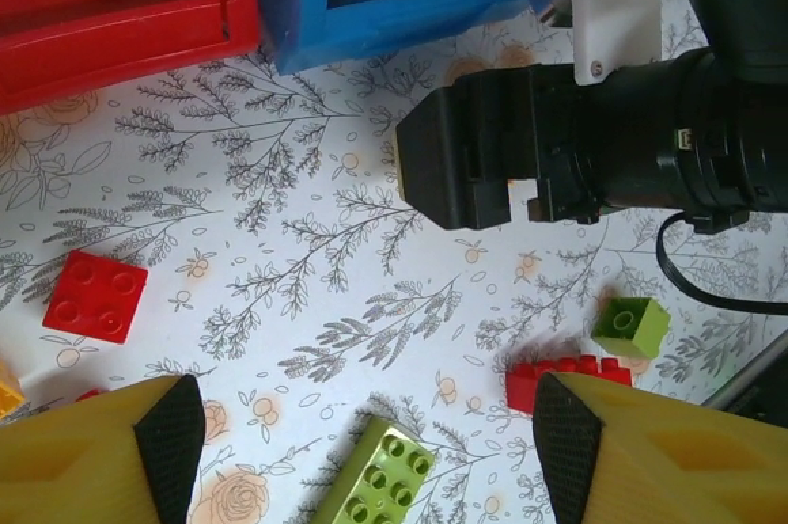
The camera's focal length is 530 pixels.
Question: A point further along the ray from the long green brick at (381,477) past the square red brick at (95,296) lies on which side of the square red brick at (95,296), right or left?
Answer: Left

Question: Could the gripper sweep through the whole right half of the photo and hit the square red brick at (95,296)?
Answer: No

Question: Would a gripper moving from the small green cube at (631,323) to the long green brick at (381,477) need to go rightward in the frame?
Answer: No

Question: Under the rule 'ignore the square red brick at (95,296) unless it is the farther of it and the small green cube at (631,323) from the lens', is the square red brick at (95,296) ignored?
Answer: Yes

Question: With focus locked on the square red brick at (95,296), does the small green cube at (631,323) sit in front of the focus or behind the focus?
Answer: Behind the focus

